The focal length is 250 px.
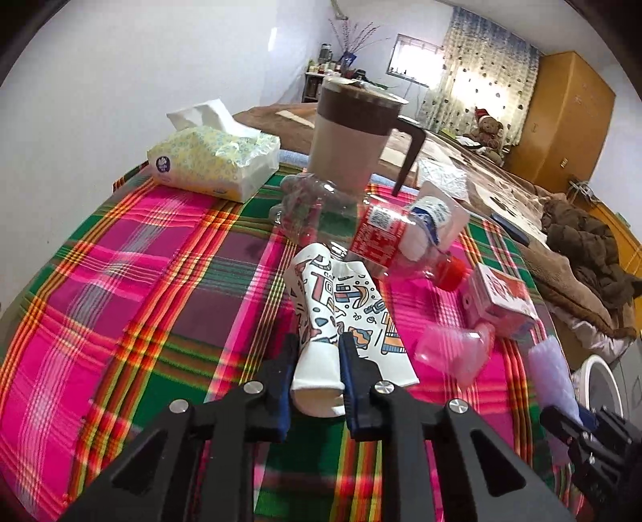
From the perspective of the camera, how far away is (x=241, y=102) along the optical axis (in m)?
1.270

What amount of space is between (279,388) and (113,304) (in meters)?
0.138

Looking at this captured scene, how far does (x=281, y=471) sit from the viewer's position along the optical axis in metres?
0.093

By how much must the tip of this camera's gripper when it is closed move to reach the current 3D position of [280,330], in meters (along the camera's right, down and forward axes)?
(-0.023, -0.003, 0.018)

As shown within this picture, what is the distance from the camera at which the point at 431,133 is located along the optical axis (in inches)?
52.00

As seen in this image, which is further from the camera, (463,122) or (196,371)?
(463,122)

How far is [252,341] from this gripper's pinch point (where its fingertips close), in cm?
3.9

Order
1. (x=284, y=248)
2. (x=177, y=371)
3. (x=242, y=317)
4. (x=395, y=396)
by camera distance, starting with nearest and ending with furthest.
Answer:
(x=395, y=396) → (x=177, y=371) → (x=242, y=317) → (x=284, y=248)

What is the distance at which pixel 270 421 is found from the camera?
0.067 meters

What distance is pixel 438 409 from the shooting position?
0.229 feet

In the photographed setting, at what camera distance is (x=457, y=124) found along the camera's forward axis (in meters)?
1.796

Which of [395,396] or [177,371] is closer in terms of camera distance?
[395,396]

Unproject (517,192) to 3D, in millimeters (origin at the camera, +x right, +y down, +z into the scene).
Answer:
(1131, -486, 1001)

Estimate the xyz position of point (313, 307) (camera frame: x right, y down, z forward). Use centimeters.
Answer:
(-0.2, 1.3, 11.2)

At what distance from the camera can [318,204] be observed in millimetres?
160

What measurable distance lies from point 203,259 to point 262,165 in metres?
0.125

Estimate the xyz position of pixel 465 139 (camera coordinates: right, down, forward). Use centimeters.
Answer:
(137.7, -129.2, 173.7)

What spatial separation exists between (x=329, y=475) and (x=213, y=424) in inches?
2.82

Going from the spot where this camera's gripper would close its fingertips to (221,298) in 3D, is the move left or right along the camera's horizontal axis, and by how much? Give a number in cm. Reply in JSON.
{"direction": "left", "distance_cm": 6.3}

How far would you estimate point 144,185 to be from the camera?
0.230 m

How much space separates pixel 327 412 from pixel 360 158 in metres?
0.223

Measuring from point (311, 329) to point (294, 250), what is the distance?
0.105m

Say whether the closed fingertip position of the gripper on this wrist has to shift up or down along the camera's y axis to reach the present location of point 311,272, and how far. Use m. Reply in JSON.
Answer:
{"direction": "up", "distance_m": 0.037}

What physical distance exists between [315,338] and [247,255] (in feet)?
0.352

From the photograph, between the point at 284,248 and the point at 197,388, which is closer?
the point at 197,388

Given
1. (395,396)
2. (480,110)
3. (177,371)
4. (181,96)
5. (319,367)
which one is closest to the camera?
(395,396)

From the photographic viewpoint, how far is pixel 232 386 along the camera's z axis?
11.8 cm
